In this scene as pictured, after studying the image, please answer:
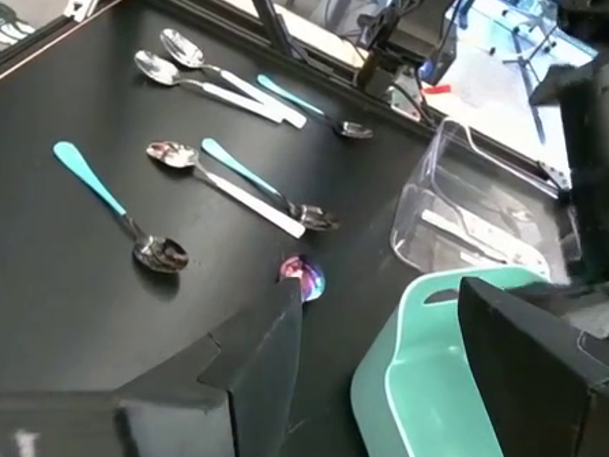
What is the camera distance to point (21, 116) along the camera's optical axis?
1.402 feet

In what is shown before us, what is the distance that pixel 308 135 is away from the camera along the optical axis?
568 mm

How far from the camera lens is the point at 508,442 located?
8.0 centimetres

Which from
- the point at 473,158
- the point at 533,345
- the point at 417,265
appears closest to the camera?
the point at 533,345

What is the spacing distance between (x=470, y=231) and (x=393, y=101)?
239mm

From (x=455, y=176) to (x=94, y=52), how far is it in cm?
48.7

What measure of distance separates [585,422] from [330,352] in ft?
1.119

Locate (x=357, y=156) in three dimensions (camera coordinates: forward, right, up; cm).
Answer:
(57.9, 7.1, 9.5)

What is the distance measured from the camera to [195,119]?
0.512 m

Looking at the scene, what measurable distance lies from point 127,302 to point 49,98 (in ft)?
0.777

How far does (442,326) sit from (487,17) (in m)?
4.157

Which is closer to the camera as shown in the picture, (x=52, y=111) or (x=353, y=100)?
(x=52, y=111)

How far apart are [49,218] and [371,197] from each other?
1.087ft

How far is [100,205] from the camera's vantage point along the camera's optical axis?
399mm

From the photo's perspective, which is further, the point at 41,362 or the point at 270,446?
the point at 41,362

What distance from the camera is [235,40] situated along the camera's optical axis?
25.15 inches

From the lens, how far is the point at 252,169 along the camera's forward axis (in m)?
0.495

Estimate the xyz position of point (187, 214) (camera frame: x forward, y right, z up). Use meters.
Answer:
(0.426, -0.108, 0.013)

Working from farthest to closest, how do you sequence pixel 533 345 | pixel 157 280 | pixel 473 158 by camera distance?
pixel 473 158 → pixel 157 280 → pixel 533 345

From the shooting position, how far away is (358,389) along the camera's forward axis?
1.128 ft

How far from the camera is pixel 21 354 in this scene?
1.015 ft

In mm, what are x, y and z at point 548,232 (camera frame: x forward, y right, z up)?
(627, 365, -6)

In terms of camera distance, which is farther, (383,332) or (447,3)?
(447,3)
